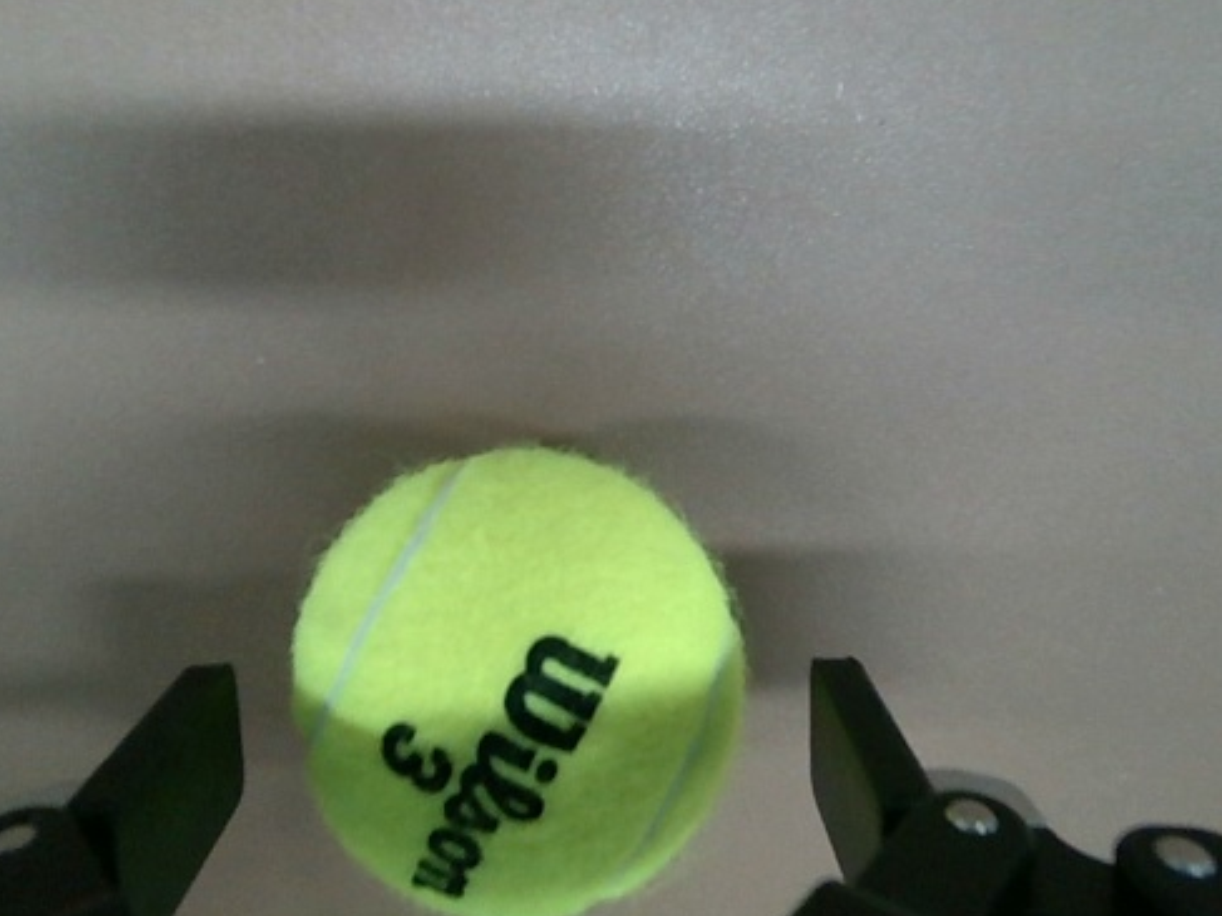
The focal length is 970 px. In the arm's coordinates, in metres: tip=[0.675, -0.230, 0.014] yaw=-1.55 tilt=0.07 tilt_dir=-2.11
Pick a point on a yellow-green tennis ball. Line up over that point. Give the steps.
Yellow-green tennis ball: pixel (520, 666)
Spot straight below the gripper: (526, 683)
Offset right in the picture ≈ 0.000 m
Offset up in the picture ≈ 0.026 m
Picture right, in the arm's axes = (cos(yaw), sin(yaw)) = (cos(-1.55), sin(-1.55)) = (0.021, -1.000)
Picture up, in the arm's axes = (-sin(yaw), cos(yaw)) = (1.000, 0.021)
Move = offset right × picture right + offset up × picture up = 0.000 × (0.021, -1.000) + 0.026 × (1.000, 0.021) = (0.026, 0.001) m
Goal = tip + move = (0.675, -0.230) + (0.026, 0.001) = (0.701, -0.229) m
Length of the move = √(0.026² + 0.001²) = 0.026 m
Lined up before moving (within 0.02 m)? 0.026 ≥ 0.02, so no
